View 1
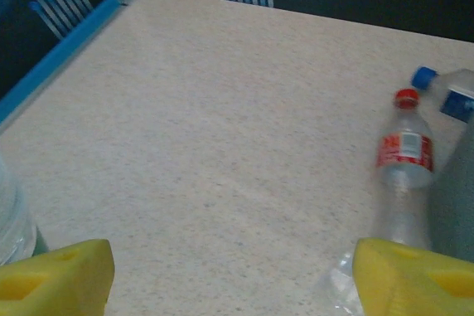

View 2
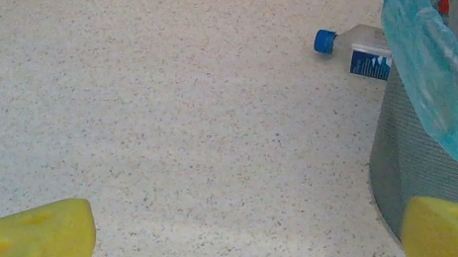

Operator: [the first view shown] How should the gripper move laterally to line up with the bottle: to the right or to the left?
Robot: Right
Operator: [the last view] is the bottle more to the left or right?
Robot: Right
